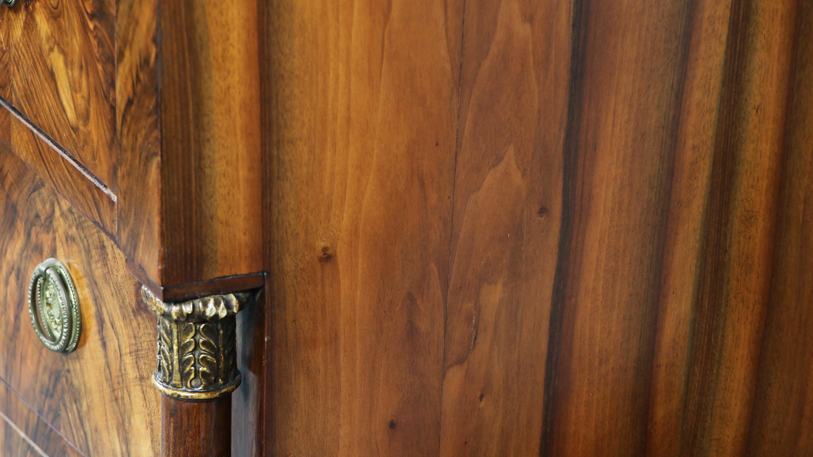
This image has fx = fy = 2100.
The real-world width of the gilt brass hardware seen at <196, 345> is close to 0.06 m.
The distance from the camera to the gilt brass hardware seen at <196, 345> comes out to 1.21 m.
